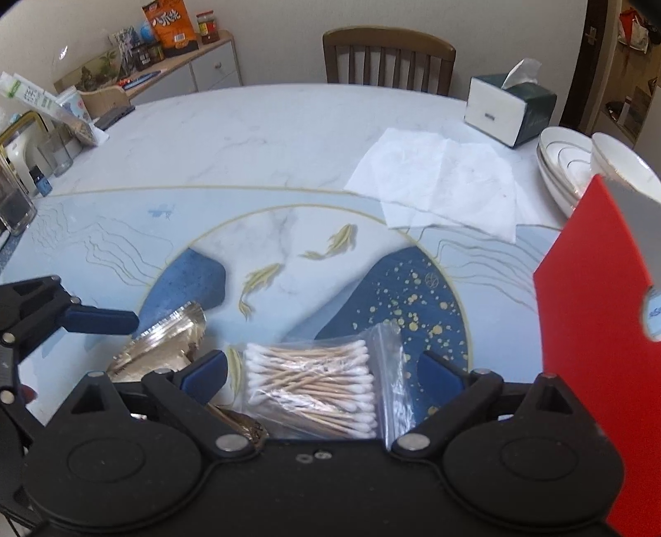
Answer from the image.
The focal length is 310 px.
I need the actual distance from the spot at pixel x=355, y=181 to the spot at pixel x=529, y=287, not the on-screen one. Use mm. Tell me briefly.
Around 185mm.
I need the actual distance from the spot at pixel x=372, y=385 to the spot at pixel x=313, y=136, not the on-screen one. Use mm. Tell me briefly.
Around 299mm.
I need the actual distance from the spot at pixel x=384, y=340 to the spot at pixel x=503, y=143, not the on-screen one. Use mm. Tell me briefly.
Around 335mm.
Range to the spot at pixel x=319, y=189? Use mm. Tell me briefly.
It's roughly 282mm from the lens.
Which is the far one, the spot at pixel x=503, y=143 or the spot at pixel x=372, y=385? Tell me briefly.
The spot at pixel x=503, y=143, by depth.
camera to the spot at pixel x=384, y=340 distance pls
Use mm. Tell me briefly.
Depth: 176mm.
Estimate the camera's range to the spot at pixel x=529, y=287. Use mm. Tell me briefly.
Somewhere near 206mm.
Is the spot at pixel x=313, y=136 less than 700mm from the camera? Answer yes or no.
yes
